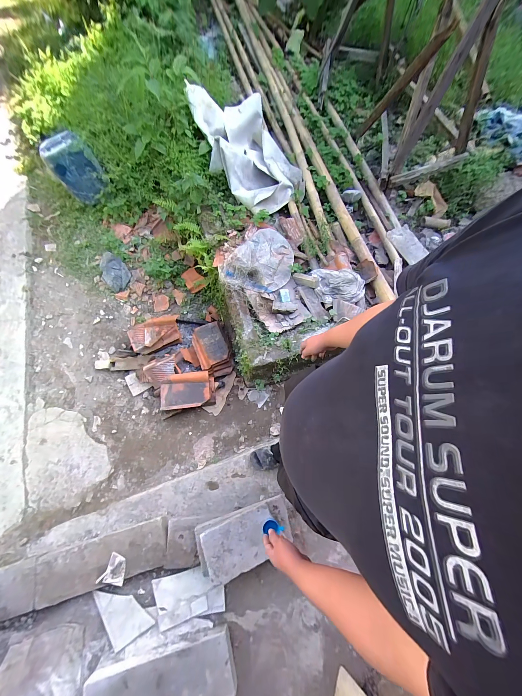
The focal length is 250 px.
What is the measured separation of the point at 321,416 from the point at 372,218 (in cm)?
180.1

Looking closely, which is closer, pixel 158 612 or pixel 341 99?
pixel 158 612

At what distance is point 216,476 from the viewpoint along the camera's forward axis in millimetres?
1388

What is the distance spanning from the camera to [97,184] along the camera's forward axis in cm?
175.7

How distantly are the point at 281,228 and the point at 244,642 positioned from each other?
2228mm

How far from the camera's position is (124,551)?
119.5 centimetres

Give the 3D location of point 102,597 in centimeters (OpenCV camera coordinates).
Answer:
(-75.3, 118.4, 117.3)

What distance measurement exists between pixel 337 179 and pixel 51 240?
2.167 metres

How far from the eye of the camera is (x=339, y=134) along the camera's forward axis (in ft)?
6.409

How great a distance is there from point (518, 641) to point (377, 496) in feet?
0.324

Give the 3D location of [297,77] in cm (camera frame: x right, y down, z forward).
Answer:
(29.9, -219.6, 200.3)

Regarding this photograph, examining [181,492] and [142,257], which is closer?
[181,492]

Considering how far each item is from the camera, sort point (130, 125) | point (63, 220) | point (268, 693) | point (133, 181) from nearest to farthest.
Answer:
point (268, 693) → point (130, 125) → point (133, 181) → point (63, 220)

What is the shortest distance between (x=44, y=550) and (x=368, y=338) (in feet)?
5.994

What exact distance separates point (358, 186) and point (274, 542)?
207.9 cm

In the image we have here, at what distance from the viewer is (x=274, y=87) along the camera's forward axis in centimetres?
193.9

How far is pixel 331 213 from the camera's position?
1.575 metres

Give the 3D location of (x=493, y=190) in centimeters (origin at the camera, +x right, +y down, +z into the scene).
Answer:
(148.3, -100.9, 157.7)

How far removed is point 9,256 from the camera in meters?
1.765

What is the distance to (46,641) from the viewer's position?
111.0cm

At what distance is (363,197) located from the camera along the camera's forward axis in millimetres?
1700

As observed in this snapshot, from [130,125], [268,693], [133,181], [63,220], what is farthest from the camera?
[63,220]

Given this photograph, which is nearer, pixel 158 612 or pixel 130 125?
pixel 158 612
